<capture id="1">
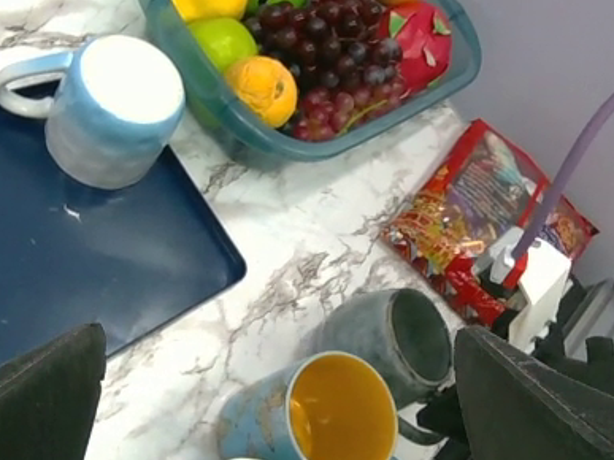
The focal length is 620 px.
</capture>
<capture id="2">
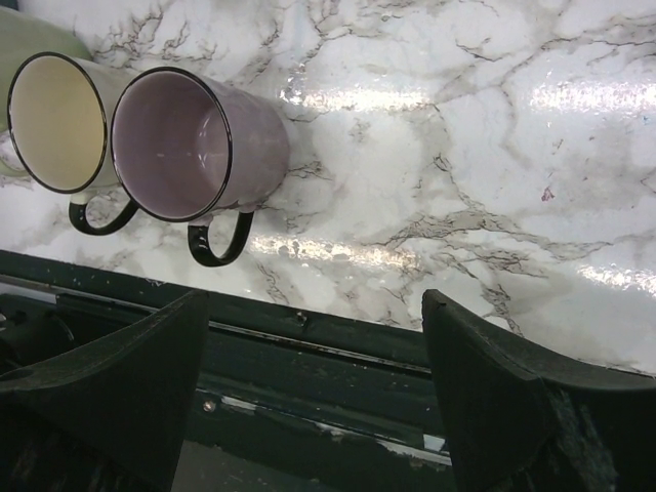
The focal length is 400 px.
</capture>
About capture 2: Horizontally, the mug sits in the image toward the left.
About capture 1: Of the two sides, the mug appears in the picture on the left.
